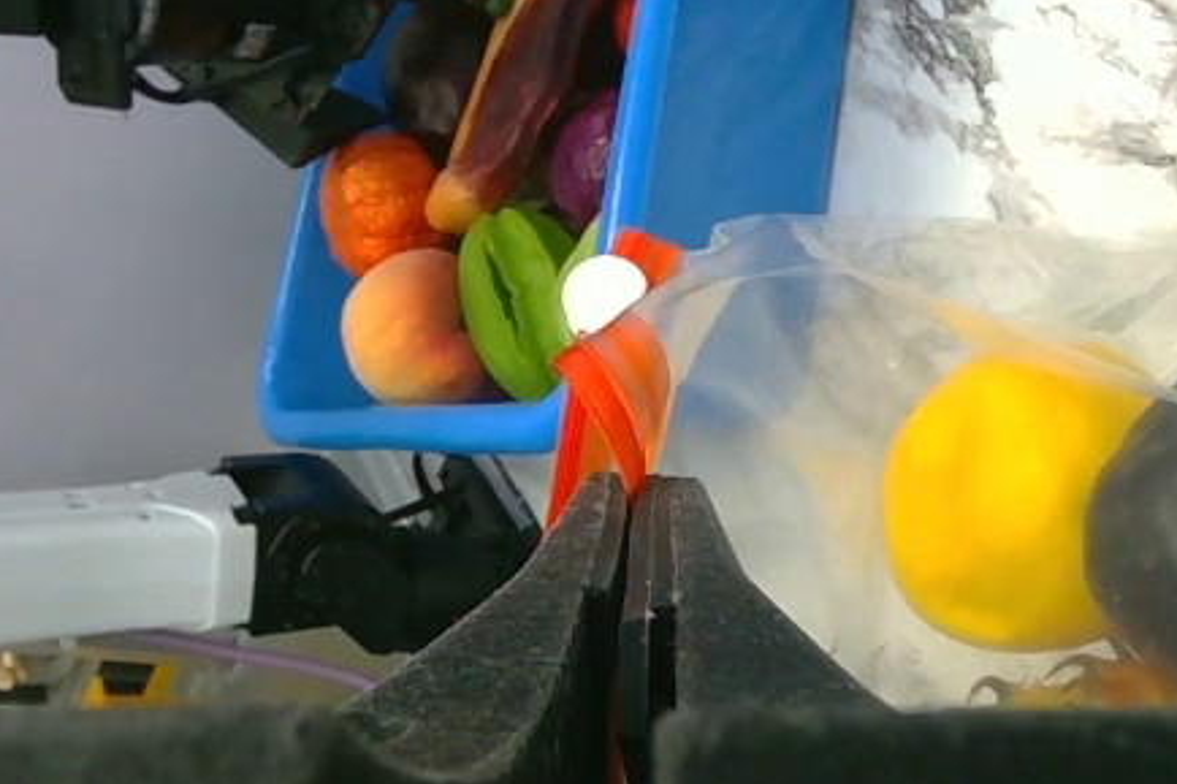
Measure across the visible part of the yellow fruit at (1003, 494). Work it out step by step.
True size ≈ 6.1 cm
Opposite edges: (977, 645), (1027, 365)
Size in the image = √((1027 − 977)² + (645 − 365)²) = 284 px
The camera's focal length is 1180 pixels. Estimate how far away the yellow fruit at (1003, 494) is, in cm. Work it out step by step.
Distance from the camera = focal length × true size / size in the image = 1180 × 6.1 / 284 = 25.3 cm
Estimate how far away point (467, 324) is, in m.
0.547
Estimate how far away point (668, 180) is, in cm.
42.2
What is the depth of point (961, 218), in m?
0.447
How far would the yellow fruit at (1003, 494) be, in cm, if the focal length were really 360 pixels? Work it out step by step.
Distance from the camera = focal length × true size / size in the image = 360 × 6.1 / 284 = 7.7 cm
